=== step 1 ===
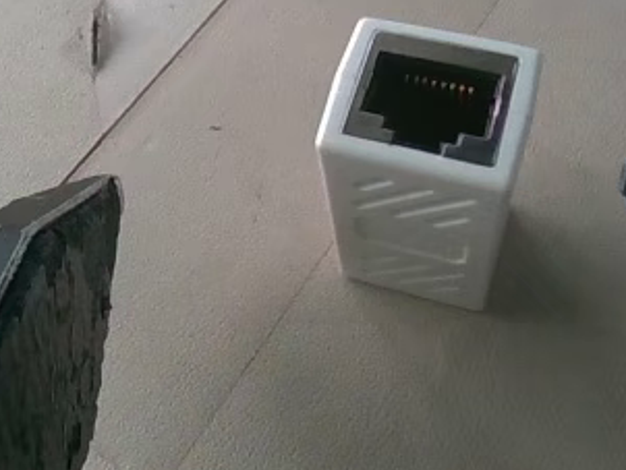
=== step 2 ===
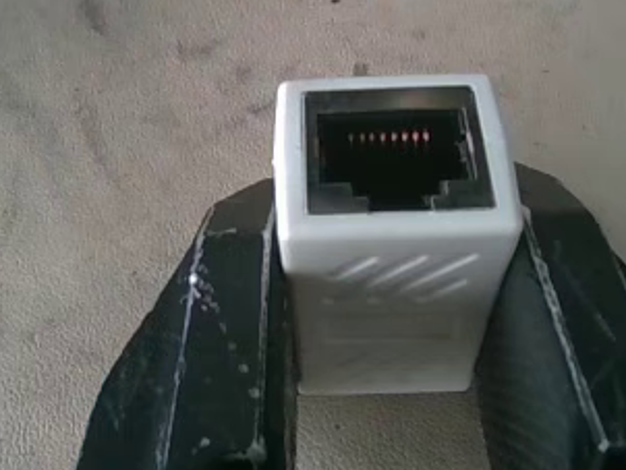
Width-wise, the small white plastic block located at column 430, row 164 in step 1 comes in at 0.023 m.
